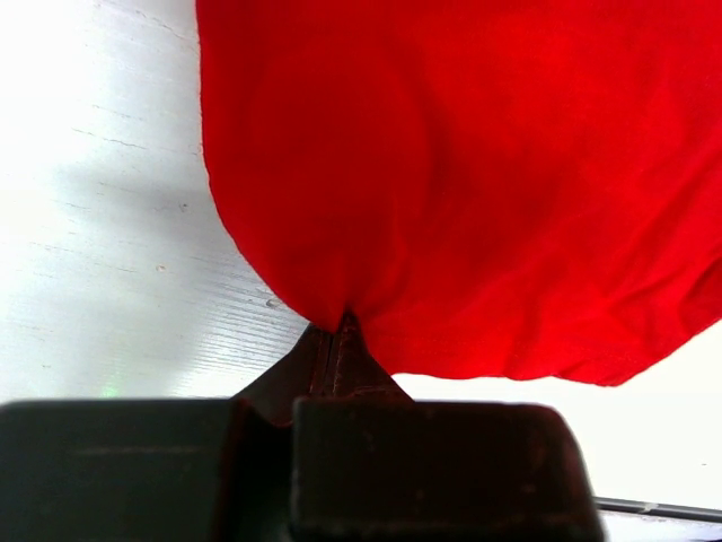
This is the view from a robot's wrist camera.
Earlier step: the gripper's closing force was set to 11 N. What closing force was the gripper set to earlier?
11 N

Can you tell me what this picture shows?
A dark gripper is pinching the edge of a bright red cloth over a white, wood-grained surface.

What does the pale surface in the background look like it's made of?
White-painted wood

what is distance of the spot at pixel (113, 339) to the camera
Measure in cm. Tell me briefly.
Approximately 15.3 cm.

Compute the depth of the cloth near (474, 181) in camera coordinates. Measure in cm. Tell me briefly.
Around 10.6 cm.

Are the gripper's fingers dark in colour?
Yes, the gripper's fingers look dark, almost black.

